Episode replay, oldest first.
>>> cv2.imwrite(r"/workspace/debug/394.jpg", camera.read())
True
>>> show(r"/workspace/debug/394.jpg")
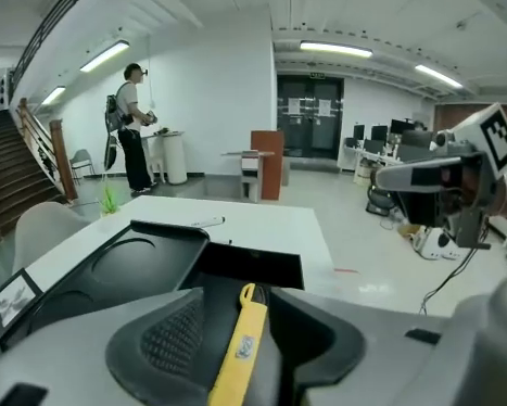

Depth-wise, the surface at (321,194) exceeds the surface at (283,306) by 2.60 m.
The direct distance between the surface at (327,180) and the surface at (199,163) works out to 2.66 m.
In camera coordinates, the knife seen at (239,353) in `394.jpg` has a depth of 0.12 m.
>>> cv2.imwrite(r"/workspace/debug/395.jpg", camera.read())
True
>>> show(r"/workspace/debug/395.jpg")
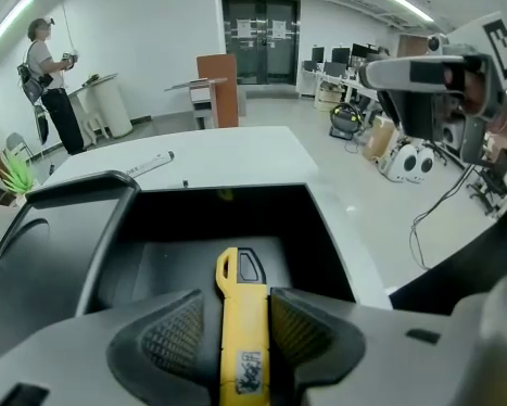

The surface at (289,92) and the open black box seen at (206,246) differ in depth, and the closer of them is the open black box seen at (206,246).
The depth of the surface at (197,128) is 1.87 m.
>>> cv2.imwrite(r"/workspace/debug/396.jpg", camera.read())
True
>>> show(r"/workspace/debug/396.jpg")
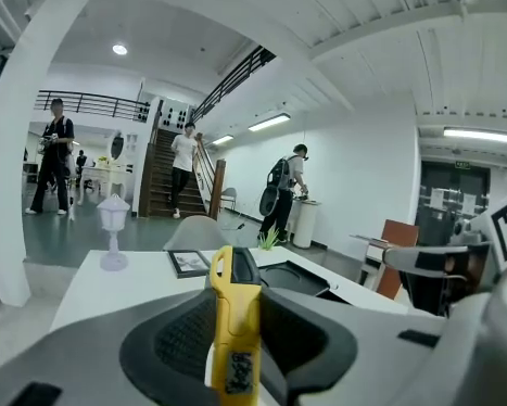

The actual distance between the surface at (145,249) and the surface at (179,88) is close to 7.48 m.
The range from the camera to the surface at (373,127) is 2.19 m.
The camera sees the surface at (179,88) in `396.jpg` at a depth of 6.01 m.
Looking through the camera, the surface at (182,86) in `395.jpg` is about 1.48 m away.
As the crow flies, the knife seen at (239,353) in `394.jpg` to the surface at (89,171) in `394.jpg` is 5.00 m.
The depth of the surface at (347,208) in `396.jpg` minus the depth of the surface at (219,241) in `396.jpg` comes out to 1.39 m.
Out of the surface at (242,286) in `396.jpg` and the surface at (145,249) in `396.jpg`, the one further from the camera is the surface at (145,249) in `396.jpg`.
